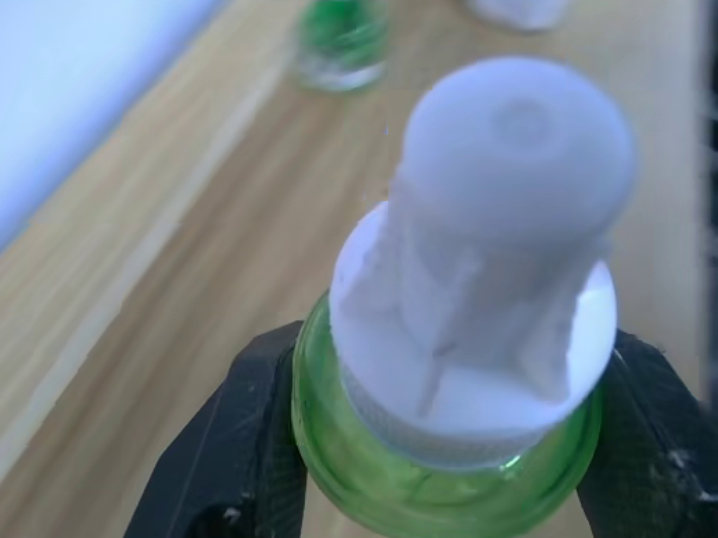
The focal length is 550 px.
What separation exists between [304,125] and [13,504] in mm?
193

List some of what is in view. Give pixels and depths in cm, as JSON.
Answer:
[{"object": "green liquid bottle", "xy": [460, 359], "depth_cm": 5.7}]

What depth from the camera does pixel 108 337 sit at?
20.4cm

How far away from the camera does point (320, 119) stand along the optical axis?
0.905 feet

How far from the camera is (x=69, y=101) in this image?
239mm

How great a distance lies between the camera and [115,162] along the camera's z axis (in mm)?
250

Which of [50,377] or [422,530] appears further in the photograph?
[50,377]

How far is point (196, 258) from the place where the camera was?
22.5 cm

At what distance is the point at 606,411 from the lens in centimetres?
7.1

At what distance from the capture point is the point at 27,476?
0.578 feet

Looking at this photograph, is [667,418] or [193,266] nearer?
[667,418]

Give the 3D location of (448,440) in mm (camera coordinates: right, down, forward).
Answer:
(9, 18, 57)

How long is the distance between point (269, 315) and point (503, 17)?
25.2cm

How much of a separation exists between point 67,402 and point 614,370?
0.599 feet

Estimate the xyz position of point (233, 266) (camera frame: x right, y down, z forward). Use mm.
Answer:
(-51, -1, 224)

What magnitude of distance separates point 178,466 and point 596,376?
49mm

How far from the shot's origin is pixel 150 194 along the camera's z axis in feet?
0.790

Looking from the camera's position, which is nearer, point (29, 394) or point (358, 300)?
point (358, 300)
